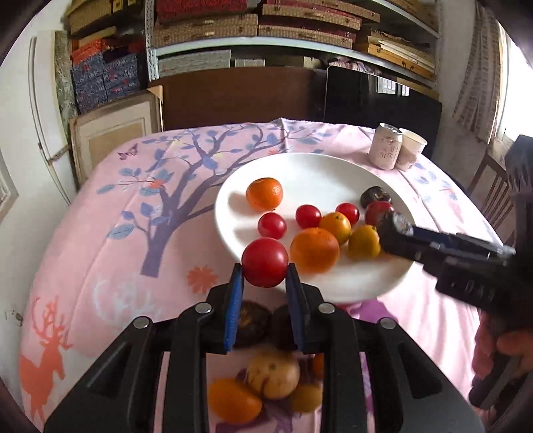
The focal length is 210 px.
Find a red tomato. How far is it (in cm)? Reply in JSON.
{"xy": [265, 262], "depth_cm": 11.2}
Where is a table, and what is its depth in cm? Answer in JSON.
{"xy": [110, 253], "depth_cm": 20.4}
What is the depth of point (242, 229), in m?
0.234
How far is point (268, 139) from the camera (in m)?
0.427
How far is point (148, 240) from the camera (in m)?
0.226
